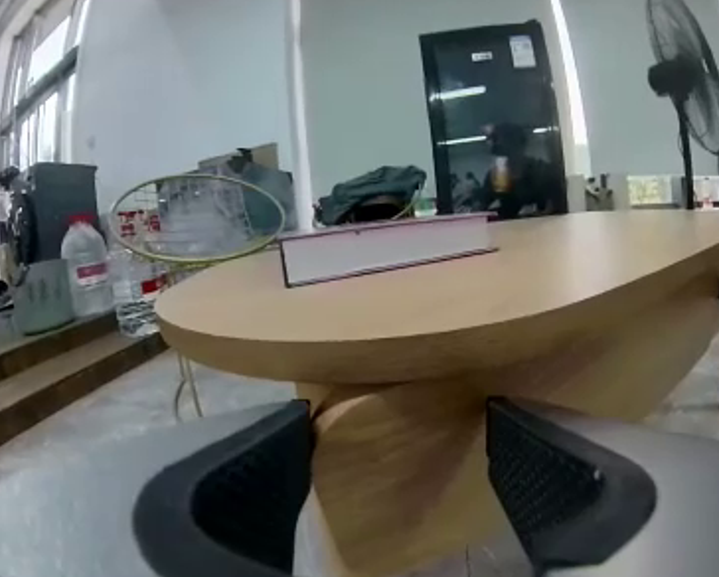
[request] Say which is more distant from the camera: point column 415, row 208 or point column 401, row 315.
[reply] Point column 415, row 208.
[request] What's the length of the vector from point column 212, row 87 to point column 350, row 295?
[reply] Roughly 226.5 centimeters.
[request] What's the additional depth of point column 170, row 38 compared with point column 301, row 238?
[reply] Roughly 148.4 centimeters.
[request] how far is it point column 405, row 301 to point column 170, row 38
[reply] Roughly 285.2 centimeters.
[request] Find the distance between point column 212, row 87 and the camera.
[reply] Roughly 167.5 centimeters.
[request] Camera distance of point column 405, row 301?
[reply] Roughly 12.7 centimeters.
